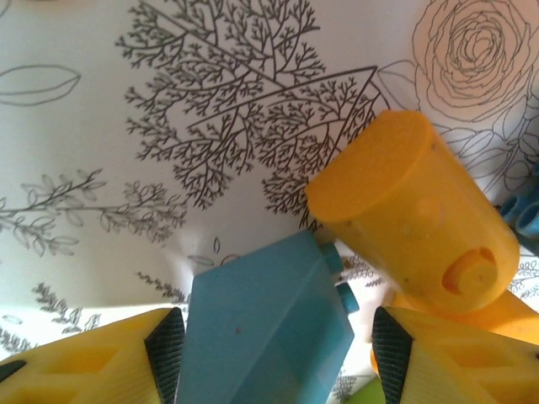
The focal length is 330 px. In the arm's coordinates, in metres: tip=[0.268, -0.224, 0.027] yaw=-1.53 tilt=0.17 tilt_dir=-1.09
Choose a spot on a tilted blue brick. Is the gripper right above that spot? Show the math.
Tilted blue brick: pixel (261, 337)
Where the gripper would land: (278, 322)
Gap right in the image: about -0.007 m
Gap up in the image: about 0.010 m (measured parallel to the ground, though from here the point appears below the landing spot)
Image right, in the arm's axes = (cos(yaw), sin(yaw)) = (cos(-1.53), sin(-1.53)) = (0.041, -0.999)
Image up, in the arm's axes = (-sin(yaw), cos(yaw)) = (0.999, 0.041)
Move = gap right * image right + gap up * image up = -0.007 * (0.041, -0.999) + 0.010 * (0.999, 0.041) = (0.010, 0.007) m
Target = tip + move = (0.268, -0.224) + (0.010, 0.007) = (0.278, -0.217) m
Length of the move = sqrt(0.010^2 + 0.007^2) = 0.012 m
Lined up (within 0.02 m)? 0.012 < 0.02, so yes
